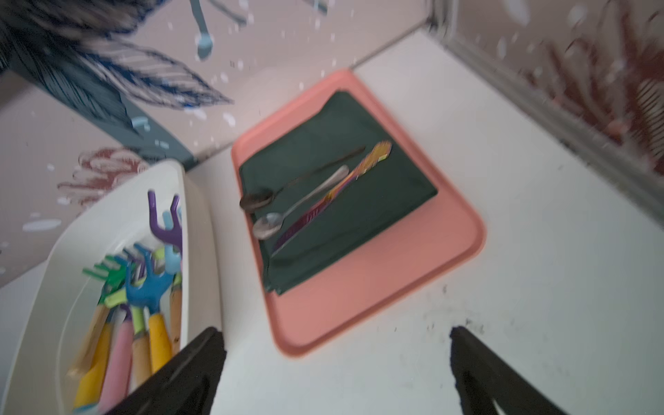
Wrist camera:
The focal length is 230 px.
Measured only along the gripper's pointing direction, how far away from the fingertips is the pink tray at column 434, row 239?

Approximately 16.3 cm

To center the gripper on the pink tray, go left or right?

Right

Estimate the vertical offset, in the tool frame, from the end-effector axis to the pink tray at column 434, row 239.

6.6 cm down

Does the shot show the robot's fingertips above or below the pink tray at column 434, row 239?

Below

